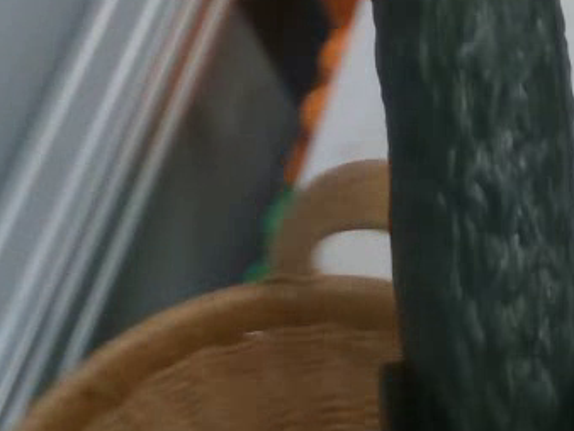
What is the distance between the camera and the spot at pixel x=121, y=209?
0.609 metres
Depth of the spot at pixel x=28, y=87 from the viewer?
0.616 metres
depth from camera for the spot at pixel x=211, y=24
0.653 metres
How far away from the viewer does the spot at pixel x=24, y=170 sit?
0.588 metres
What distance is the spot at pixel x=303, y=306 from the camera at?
0.361 metres
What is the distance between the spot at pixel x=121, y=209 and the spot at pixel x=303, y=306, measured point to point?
0.272 metres
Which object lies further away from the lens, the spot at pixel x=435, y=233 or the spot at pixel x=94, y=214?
the spot at pixel x=94, y=214
